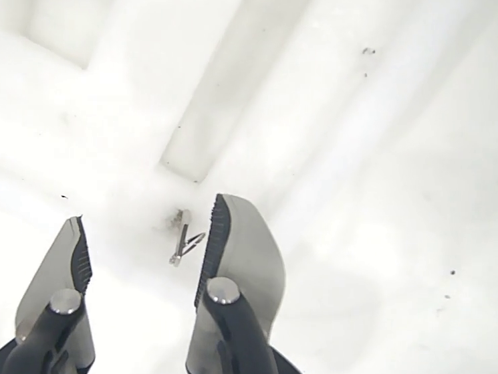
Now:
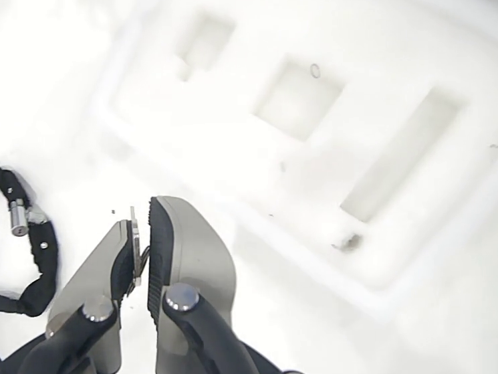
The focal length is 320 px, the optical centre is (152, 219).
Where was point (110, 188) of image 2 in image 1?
out of view
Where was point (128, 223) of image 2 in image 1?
moved
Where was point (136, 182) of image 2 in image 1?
out of view
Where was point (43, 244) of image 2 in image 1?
out of view
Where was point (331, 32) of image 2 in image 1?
out of view
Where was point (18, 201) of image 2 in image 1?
out of view
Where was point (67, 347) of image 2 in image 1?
on the gripper
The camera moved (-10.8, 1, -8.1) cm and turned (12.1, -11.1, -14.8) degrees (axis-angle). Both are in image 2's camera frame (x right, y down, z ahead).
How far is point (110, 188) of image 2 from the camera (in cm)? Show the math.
Match in image 1: out of view, so can't triangulate
Depth by eye ≈ 35.5 cm
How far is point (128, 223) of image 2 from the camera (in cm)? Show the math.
Match in image 1: it moved, so can't triangulate
Depth by eye ≈ 12.1 cm
